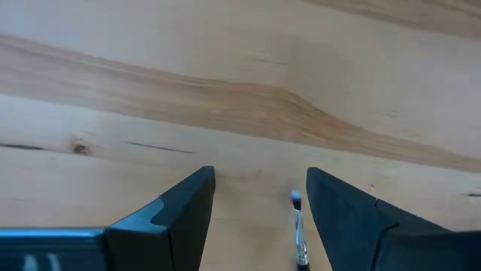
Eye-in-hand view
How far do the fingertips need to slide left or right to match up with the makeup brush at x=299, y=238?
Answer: right 0.018 meters
